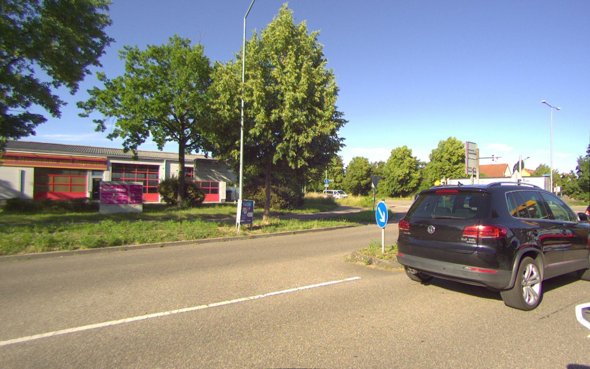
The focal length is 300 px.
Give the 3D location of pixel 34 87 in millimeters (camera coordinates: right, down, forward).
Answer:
(-7664, -2794, 8840)

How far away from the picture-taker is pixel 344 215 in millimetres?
19240

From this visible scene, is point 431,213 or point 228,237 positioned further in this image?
point 228,237

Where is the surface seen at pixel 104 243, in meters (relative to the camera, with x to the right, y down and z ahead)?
(-5.45, 1.54, 8.54)

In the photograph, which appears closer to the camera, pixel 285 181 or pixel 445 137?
pixel 285 181

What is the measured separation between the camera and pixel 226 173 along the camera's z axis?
23.3 metres

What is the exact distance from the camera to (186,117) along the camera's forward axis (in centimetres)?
1904

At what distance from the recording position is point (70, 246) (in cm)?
813

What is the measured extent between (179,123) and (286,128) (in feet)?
34.2

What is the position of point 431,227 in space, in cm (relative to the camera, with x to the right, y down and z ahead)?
(193, 55, 434)

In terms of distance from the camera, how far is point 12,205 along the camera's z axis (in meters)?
15.5

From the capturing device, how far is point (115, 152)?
27.0m

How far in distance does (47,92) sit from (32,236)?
439 centimetres

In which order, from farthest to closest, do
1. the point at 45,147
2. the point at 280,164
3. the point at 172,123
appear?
the point at 45,147 > the point at 172,123 > the point at 280,164

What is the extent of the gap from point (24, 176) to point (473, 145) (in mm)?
42271

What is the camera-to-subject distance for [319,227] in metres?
13.5

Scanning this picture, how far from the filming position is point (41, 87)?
29.5 feet

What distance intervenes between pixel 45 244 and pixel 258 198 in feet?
47.8

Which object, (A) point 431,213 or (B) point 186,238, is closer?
(A) point 431,213

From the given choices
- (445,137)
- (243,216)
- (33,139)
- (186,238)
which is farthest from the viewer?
(445,137)

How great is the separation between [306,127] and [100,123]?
12.6 metres

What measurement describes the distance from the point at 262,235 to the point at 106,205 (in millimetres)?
10106

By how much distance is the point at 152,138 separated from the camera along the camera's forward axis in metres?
16.5
